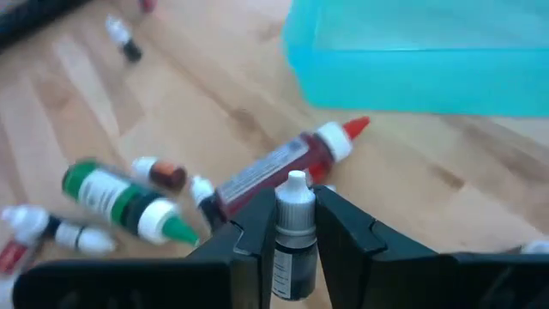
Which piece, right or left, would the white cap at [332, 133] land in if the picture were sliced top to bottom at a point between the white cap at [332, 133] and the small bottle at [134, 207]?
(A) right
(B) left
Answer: A
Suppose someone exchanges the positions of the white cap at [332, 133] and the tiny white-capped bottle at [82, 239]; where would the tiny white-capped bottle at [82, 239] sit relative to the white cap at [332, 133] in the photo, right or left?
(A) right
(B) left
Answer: A
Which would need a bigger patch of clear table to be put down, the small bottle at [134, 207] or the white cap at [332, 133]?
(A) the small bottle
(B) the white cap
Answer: A
